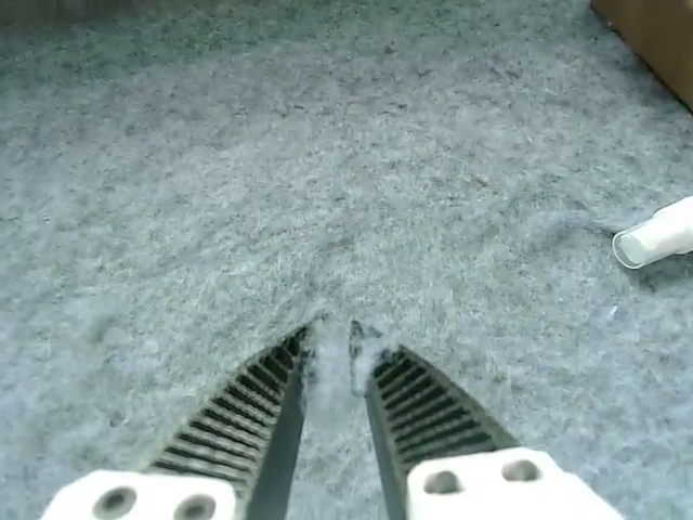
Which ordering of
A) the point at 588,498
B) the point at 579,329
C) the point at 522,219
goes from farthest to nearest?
the point at 522,219 → the point at 579,329 → the point at 588,498

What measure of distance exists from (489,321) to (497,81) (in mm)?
151

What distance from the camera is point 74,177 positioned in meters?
0.249

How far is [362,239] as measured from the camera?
0.753 feet

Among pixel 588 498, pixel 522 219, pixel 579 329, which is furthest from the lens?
pixel 522 219

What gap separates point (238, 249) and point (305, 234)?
32 millimetres

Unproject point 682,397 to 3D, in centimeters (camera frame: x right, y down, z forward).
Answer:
(13.4, 5.4, 19.5)

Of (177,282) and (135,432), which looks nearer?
(135,432)

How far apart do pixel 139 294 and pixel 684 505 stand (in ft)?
0.755

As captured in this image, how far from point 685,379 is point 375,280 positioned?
13.2 cm

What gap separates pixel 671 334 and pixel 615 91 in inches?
5.82

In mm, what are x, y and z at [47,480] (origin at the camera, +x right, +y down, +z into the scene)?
(-110, 81, 179)

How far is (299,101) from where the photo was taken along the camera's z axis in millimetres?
275

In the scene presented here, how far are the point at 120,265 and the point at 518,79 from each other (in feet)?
0.777

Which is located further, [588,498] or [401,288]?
[401,288]

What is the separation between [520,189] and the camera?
0.803 ft

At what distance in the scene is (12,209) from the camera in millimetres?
239

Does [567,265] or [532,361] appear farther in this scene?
[567,265]

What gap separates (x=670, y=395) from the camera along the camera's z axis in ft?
0.639

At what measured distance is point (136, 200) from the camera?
0.791ft

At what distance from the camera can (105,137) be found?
0.860 feet

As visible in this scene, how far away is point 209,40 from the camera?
0.301m

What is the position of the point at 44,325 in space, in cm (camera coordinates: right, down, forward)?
(-12.9, 2.8, 20.9)
